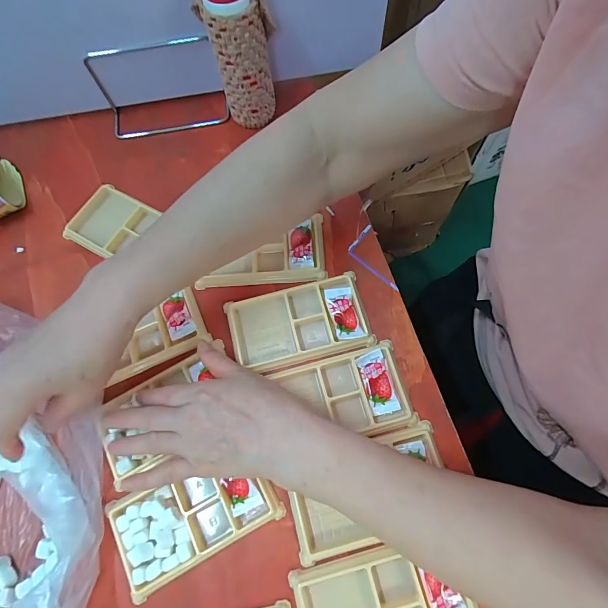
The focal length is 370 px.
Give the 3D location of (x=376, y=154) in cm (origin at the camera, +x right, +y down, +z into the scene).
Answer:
(5.3, -11.0, 27.1)

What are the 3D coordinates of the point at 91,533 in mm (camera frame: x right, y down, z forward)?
(-175, 189, 303)

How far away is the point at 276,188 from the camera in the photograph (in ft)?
0.949

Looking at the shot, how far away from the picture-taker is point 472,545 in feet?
0.713

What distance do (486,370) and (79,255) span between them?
49.5cm

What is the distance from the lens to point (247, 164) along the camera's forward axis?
0.288 meters

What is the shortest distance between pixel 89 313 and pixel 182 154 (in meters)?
0.273

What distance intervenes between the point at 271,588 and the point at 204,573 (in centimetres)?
5.7

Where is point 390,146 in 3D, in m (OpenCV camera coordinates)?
(0.062, -0.112, 0.265)

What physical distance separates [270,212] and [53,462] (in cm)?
28.6

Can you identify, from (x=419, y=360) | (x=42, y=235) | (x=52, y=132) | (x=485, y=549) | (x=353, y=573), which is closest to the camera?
(x=485, y=549)

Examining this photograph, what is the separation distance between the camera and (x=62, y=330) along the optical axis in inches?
10.03

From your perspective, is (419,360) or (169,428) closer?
(169,428)

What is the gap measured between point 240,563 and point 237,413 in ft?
0.428

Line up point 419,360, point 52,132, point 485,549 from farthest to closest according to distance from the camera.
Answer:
1. point 52,132
2. point 419,360
3. point 485,549

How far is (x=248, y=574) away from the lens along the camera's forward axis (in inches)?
12.04

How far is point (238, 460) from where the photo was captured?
287 millimetres

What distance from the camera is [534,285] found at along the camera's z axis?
252 millimetres

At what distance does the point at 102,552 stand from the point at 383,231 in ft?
2.824

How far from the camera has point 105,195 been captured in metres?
0.436

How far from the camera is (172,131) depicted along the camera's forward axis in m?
0.472

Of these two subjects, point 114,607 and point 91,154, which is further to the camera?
point 91,154

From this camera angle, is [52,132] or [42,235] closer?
[42,235]
